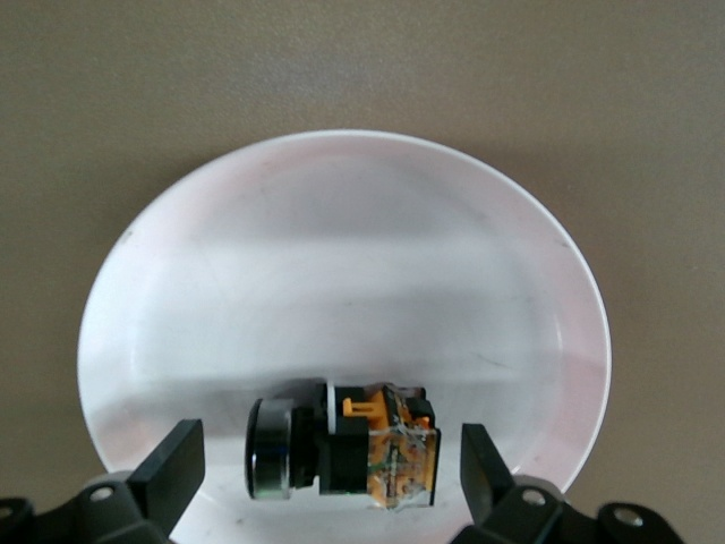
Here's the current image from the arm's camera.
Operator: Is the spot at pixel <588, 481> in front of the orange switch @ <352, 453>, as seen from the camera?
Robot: no
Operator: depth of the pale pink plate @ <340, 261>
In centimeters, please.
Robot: Roughly 16 centimeters from the viewpoint.
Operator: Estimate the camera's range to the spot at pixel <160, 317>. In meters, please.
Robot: The spot at pixel <160, 317> sits about 0.16 meters away.
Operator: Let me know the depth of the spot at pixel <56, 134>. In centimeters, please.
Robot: 14 centimeters.
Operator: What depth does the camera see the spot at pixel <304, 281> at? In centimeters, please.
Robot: That's 16 centimeters.
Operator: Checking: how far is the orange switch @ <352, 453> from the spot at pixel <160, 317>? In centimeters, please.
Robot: I'd say 8 centimeters.
